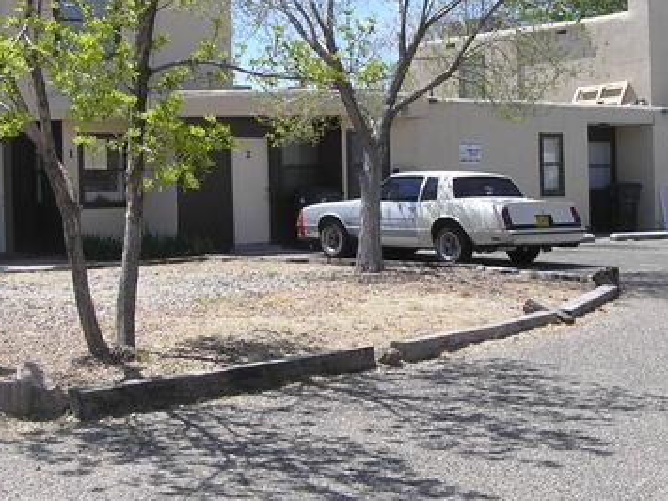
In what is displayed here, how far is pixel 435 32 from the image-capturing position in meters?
17.9

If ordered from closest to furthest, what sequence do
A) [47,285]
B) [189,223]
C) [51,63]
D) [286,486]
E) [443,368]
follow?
1. [286,486]
2. [51,63]
3. [443,368]
4. [47,285]
5. [189,223]

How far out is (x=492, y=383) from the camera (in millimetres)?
9157

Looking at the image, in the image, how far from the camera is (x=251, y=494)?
6143mm

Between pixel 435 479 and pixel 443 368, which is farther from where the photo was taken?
pixel 443 368

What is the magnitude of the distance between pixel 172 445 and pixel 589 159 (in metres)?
23.0

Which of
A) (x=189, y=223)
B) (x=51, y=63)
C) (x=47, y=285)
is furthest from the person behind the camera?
(x=189, y=223)

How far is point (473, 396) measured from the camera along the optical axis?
864 centimetres

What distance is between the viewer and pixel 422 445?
7.18 meters

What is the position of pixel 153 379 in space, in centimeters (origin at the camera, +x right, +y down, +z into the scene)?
(-128, 91, 833)

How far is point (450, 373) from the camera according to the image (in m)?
9.59

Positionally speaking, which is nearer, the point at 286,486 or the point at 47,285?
the point at 286,486

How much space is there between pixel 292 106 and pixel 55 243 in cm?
526

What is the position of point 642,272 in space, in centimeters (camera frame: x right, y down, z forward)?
(480, 34, 1827)

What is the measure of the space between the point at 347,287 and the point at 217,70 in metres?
4.69

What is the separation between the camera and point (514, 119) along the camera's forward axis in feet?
62.1

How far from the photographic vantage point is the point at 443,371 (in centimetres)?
969

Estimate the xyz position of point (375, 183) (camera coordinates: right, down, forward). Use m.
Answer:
(0.59, -0.95, 16.69)

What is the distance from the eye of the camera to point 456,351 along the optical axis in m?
10.7

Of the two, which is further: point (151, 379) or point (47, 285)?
point (47, 285)

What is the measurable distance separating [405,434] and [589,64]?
80.6 ft

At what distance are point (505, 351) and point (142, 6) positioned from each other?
4459 mm

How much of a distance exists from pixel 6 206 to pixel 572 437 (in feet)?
52.4
